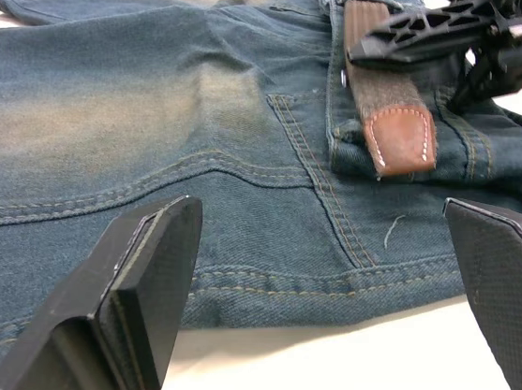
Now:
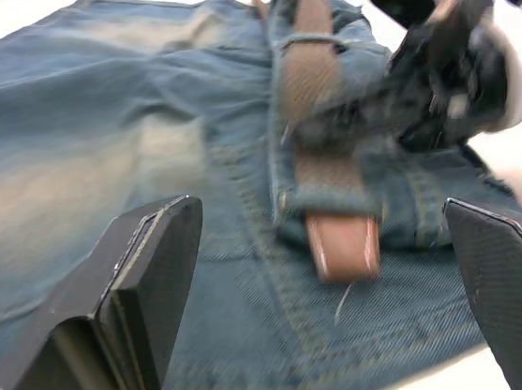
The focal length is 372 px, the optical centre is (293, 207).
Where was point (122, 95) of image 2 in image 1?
[181, 42]
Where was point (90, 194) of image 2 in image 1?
[154, 124]
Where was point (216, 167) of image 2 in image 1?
[272, 111]
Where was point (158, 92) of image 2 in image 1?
[216, 41]
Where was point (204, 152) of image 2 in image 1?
[260, 98]
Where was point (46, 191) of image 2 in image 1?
[114, 118]
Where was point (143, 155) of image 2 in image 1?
[202, 97]
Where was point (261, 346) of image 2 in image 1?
[316, 259]
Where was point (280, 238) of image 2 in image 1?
[334, 173]
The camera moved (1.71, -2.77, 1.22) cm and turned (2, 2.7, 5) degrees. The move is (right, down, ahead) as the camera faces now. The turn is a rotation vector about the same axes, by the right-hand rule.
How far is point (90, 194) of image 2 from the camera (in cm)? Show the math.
In image 1: (154, 124)
Lens distortion: small
With the camera's turn undone = (154, 124) rotated by (-2, -2.7, -5) degrees = (128, 149)
Parallax in y = 149 − 194 = -45 px
Pixels from centre = 149 − 207 = -58 px
Depth = (focal length × move down − pixels from centre × move ahead) ÷ parallax = (372 × (-2.77) − (-58) × 1.22) ÷ (-45) = (-1030.44 − (-70.76)) ÷ (-45) = -959.68 ÷ (-45) = 21.3 cm
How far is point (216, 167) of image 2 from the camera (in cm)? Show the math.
In image 1: (272, 111)
Lens distortion: small
With the camera's turn undone = (272, 111) rotated by (-2, -2.7, -5) degrees = (247, 127)
Parallax in y = 127 − 167 = -40 px
Pixels from centre = 127 − 207 = -80 px
Depth = (focal length × move down − pixels from centre × move ahead) ÷ parallax = (372 × (-2.77) − (-80) × 1.22) ÷ (-40) = (-1030.44 − (-97.6)) ÷ (-40) = -932.84 ÷ (-40) = 23.3 cm
